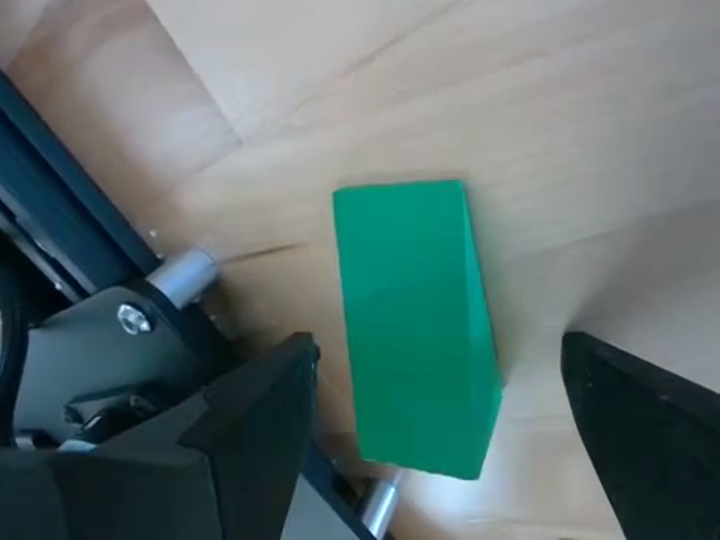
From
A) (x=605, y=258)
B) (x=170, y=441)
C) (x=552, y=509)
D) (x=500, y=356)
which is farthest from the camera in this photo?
(x=552, y=509)

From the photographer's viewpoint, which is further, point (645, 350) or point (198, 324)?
point (198, 324)

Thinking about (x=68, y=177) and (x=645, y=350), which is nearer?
(x=645, y=350)

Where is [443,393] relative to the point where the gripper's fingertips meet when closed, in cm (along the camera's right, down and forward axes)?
(0.1, 0.7, -0.2)

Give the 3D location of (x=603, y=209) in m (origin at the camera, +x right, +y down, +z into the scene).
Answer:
(0.044, -0.011, 0.084)

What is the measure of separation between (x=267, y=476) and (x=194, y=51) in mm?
88

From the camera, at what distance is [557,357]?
4.33 inches

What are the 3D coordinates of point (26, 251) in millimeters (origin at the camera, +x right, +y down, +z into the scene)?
(-90, -5, 138)

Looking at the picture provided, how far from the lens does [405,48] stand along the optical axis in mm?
85

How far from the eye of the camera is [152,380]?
0.136 metres

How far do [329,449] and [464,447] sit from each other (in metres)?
0.071

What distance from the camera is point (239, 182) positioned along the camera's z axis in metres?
0.126

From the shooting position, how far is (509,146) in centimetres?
8.6

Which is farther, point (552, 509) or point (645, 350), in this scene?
point (552, 509)

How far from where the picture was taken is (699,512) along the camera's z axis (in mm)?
61

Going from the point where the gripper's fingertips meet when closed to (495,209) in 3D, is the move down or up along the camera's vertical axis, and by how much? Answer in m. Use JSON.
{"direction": "up", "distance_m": 0.032}

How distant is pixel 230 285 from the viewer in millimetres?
156

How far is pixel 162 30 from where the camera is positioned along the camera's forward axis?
0.109 meters

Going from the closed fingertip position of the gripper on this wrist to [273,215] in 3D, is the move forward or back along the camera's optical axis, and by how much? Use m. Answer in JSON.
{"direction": "forward", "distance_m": 0.019}

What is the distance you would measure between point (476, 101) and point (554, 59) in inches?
0.57

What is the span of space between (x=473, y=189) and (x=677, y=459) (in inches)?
2.23

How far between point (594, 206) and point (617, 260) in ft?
0.040

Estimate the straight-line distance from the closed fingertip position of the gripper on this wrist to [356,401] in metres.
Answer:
0.024

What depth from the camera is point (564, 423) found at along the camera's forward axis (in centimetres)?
12.2

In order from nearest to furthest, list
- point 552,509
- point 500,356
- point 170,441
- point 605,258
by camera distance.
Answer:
point 170,441 → point 605,258 → point 500,356 → point 552,509

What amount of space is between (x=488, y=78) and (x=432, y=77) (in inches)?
0.39

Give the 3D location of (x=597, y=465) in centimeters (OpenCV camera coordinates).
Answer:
(4.5, 3.7, 8.7)
